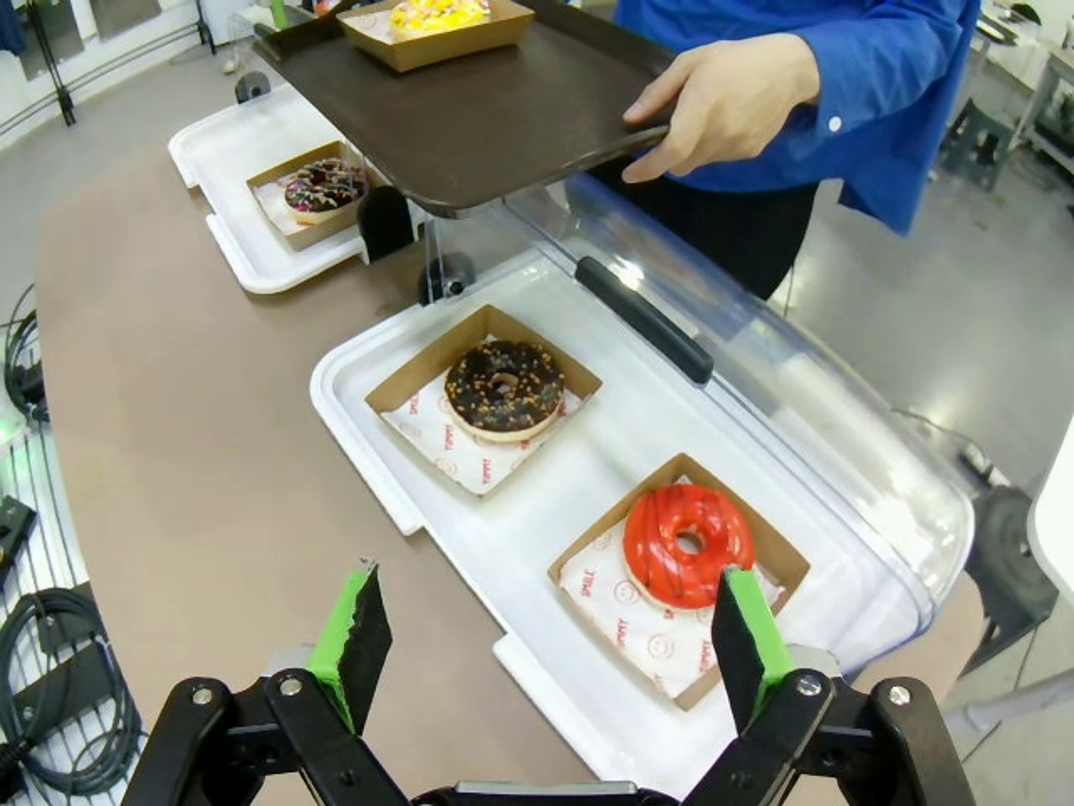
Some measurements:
Q: Scanning the picture left to right like English text, which would you reach first, the red-glazed donut seen at 680,578 or the chocolate donut seen at 505,387?
A: The chocolate donut
Q: If a laser pointer's dot moved from the chocolate donut seen at 505,387 to the red-glazed donut seen at 680,578 on a screen displaying this picture, would it travel left or right?
A: Right
Q: If a horizontal line swept down the image from its top edge, which would it touch first, the red-glazed donut seen at 680,578 or the chocolate donut seen at 505,387?
A: The chocolate donut
Q: Sweeping upward from the bottom border of the picture, would the chocolate donut seen at 505,387 be reached after the red-glazed donut seen at 680,578?
A: Yes
